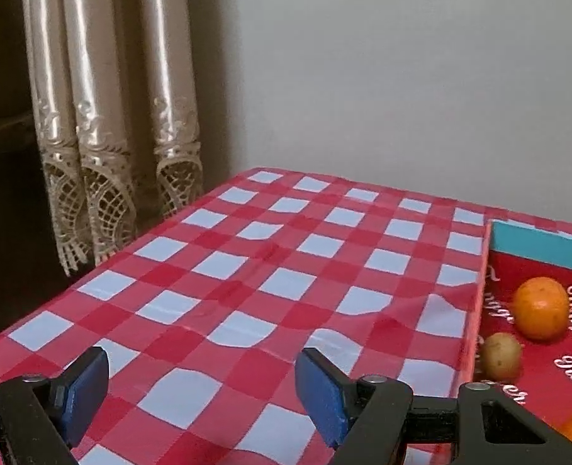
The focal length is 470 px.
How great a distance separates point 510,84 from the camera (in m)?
0.446

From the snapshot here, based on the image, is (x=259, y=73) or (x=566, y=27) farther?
(x=259, y=73)

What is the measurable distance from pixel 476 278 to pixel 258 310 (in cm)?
16.7

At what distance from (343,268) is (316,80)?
0.917ft

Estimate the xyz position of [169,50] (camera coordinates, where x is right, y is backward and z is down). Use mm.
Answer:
(-129, -507, -213)

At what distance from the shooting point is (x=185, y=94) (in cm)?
53.7

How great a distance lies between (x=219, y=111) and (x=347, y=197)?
235 millimetres

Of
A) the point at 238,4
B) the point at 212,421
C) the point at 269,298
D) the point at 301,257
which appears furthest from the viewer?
the point at 238,4

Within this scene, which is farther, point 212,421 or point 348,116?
point 348,116

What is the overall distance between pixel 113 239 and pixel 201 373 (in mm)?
355

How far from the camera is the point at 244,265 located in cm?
34.4

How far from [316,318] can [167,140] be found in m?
0.348

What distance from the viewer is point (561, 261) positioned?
0.273 m

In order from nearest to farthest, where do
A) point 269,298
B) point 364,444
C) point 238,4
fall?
point 364,444, point 269,298, point 238,4

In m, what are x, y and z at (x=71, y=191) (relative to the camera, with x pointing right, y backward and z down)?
(-0.260, -0.532, -0.051)

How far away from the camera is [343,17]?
1.614ft

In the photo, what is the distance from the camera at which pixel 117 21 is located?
481 millimetres

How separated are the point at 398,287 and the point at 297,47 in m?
0.334

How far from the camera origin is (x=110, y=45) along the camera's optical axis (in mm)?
473

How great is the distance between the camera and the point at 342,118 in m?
0.542

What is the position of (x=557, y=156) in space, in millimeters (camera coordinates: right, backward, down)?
(302, -452, -82)

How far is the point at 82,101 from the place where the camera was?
48.1cm

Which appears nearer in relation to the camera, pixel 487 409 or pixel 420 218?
pixel 487 409
